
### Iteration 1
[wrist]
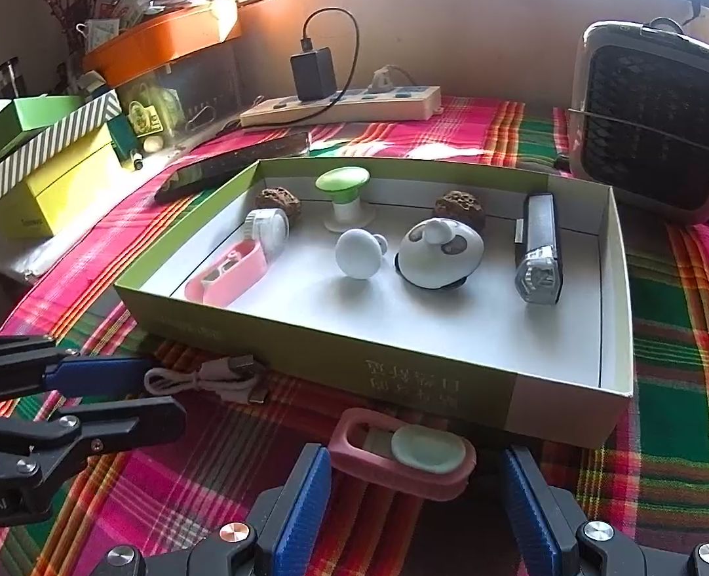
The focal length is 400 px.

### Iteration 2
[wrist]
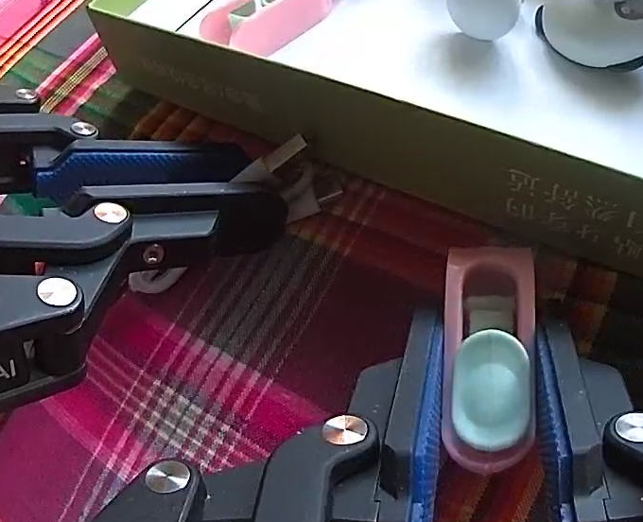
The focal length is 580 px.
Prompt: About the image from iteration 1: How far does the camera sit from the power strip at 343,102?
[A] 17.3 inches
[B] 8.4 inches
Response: [A] 17.3 inches


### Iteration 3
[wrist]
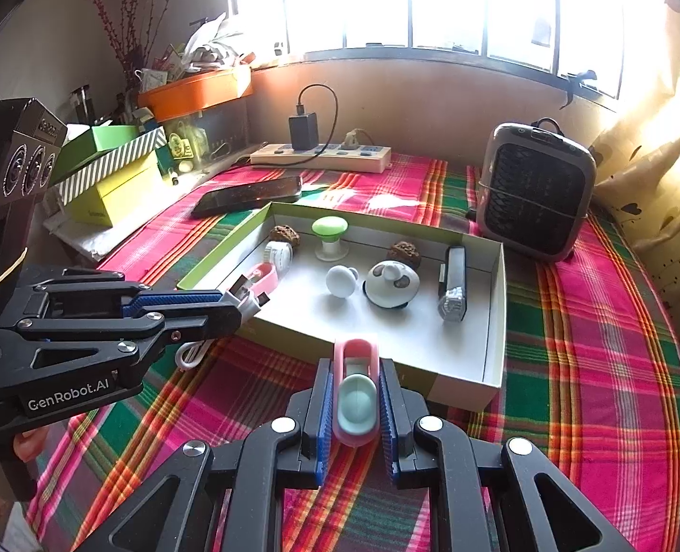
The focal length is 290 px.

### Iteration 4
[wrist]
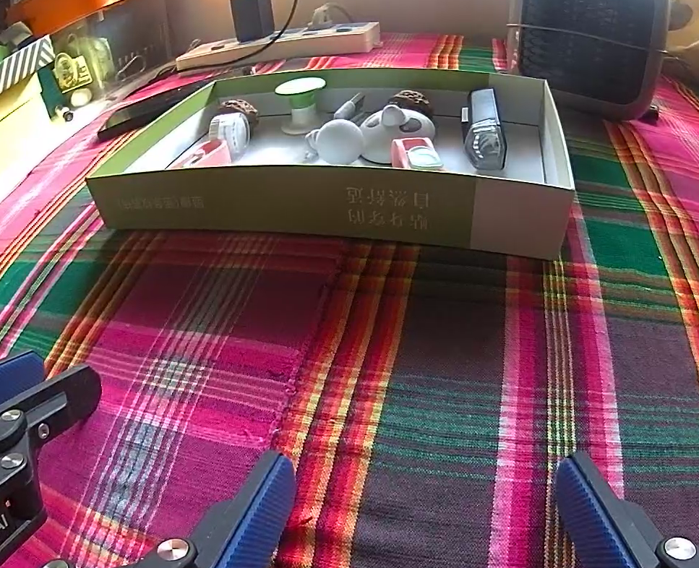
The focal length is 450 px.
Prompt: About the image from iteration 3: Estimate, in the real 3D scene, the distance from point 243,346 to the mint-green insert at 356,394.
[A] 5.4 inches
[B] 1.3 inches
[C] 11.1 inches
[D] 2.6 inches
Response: [A] 5.4 inches

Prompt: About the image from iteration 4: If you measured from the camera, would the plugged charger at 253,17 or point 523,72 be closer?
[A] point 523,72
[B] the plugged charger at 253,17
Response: [A] point 523,72

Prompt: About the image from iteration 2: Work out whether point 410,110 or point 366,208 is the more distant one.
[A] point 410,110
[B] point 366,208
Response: [B] point 366,208

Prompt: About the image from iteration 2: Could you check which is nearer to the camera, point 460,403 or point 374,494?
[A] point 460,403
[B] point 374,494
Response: [B] point 374,494

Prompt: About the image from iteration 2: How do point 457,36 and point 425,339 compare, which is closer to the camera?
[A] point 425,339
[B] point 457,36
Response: [A] point 425,339

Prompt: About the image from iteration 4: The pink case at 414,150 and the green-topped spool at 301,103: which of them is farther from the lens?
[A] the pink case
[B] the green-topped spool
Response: [B] the green-topped spool

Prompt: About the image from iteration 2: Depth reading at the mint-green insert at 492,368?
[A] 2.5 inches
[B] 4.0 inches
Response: [B] 4.0 inches

